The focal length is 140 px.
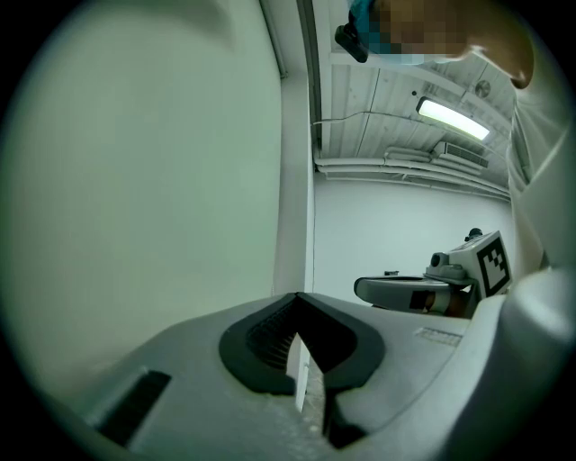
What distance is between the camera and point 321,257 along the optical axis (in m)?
1.715

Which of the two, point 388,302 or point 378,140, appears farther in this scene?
point 378,140

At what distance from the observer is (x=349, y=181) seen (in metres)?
1.882

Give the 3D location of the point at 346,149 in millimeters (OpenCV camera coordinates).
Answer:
(825, -1179, 1720)

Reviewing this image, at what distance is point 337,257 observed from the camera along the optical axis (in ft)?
5.550

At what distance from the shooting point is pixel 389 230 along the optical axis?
5.501ft

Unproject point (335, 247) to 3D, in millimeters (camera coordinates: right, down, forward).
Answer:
(591, 229, 1722)

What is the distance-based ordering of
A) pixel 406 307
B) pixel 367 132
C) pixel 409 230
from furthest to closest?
1. pixel 409 230
2. pixel 367 132
3. pixel 406 307

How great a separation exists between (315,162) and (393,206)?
1.339 metres

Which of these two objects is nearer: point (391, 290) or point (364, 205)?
point (391, 290)

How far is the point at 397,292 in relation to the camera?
0.108m

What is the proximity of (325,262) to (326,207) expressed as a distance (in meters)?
0.752

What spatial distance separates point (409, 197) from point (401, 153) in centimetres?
70.3

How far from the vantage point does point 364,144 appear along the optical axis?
1579mm

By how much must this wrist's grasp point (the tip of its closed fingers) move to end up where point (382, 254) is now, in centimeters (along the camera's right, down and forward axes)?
(124.3, 28.2, 151.9)

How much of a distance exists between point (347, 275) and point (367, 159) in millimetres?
1499

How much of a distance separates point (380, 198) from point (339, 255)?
106.2 cm

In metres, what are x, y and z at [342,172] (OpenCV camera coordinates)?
(0.749, -0.826, 1.790)

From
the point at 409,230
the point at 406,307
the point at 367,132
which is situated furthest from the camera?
the point at 409,230

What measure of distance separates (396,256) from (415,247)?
1.191 feet

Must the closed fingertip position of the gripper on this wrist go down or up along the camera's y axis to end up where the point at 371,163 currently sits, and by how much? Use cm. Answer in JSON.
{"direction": "up", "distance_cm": 90.0}

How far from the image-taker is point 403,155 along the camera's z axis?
1413 mm

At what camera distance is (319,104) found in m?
1.116

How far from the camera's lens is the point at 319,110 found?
1176mm

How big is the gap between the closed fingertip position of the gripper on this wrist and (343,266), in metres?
1.747
